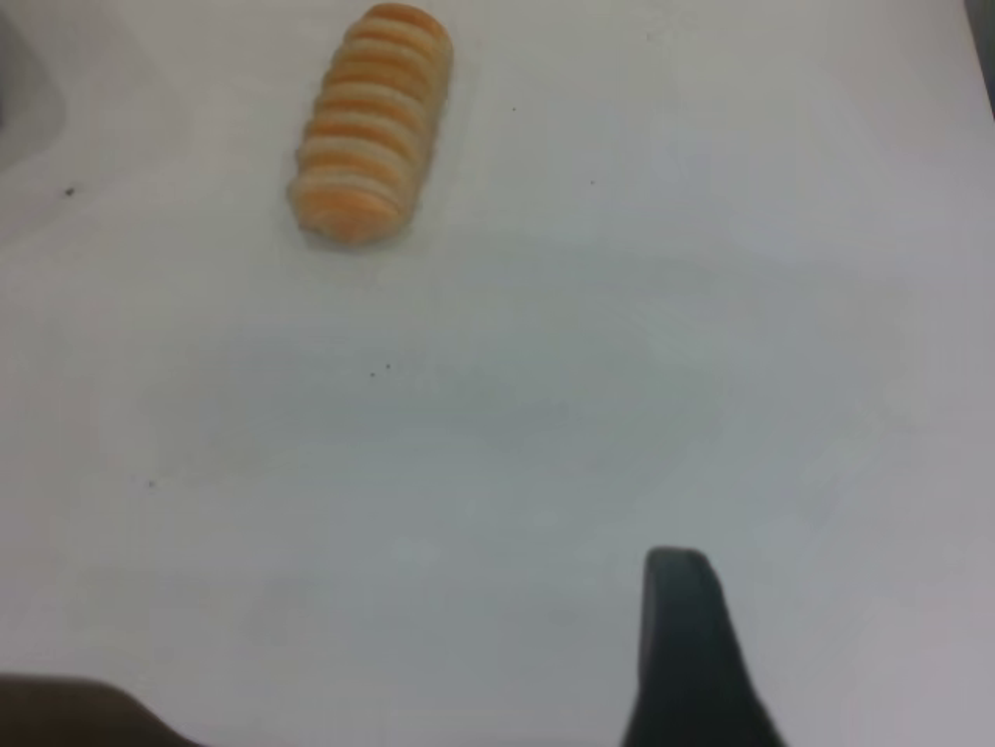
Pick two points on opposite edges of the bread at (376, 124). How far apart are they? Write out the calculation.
Actual span: about 6.3 cm
Endpoints: (314, 105), (433, 142)
Span in the image = sqrt((433 - 314)^2 + (142 - 105)^2) = 125 px
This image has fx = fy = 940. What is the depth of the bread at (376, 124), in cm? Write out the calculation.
Depth = focal length * actual span / span in the image = 940 * 6.3 / 125 = 47.4 cm
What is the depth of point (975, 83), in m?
0.56
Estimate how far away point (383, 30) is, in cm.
50.2
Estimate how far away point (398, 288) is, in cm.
48.6
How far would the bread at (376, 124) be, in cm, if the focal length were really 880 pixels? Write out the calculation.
Depth = focal length * actual span / span in the image = 880 * 6.3 / 125 = 44.4 cm
